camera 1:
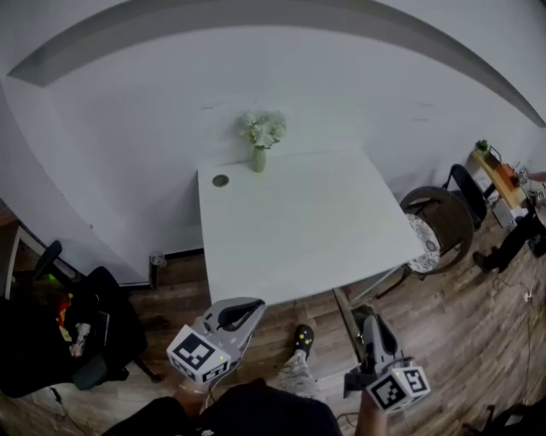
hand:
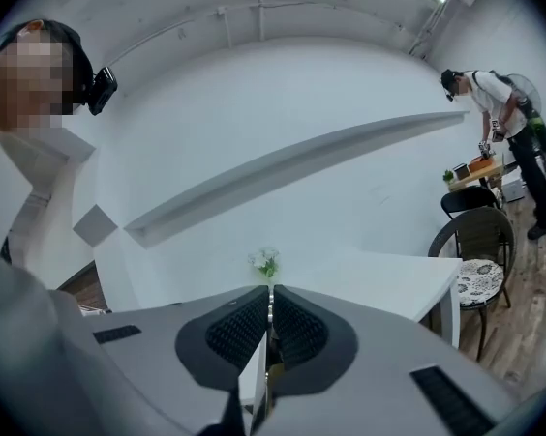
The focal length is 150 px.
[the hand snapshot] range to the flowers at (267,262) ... 71 centimeters.
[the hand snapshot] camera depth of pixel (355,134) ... 93 centimeters.
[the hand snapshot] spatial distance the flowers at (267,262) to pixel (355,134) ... 111 centimeters.
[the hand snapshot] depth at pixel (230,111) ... 84 centimeters.
